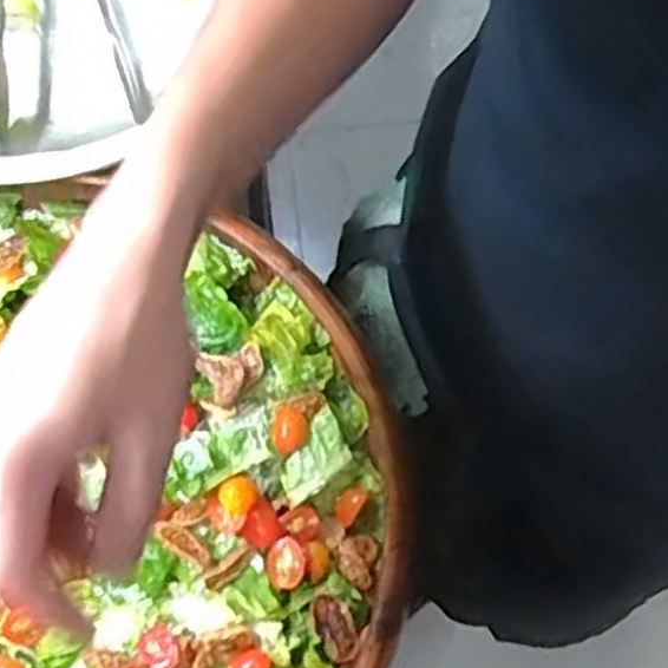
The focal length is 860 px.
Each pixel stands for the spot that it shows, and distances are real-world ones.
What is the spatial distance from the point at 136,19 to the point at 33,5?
70mm

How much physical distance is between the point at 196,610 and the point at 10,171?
0.24 m

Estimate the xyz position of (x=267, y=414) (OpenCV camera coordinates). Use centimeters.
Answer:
(-3.8, 4.5, 48.1)

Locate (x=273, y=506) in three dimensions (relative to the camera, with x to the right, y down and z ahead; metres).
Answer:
(-0.034, 0.093, 0.467)

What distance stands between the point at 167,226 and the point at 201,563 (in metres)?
0.22

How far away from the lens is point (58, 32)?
570 millimetres

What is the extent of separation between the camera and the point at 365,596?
1.555 ft

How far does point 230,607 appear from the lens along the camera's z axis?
1.466 ft

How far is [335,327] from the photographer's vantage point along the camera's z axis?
17.31 inches

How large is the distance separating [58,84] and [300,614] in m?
0.37

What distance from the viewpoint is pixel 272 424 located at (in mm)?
477

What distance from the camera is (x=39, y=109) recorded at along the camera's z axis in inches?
21.94

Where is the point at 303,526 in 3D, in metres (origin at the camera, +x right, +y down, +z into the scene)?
(-0.017, 0.103, 0.467)

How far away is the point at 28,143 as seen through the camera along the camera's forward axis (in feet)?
1.77

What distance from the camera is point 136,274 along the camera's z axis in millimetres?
283

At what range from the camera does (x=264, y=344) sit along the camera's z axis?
0.47 meters
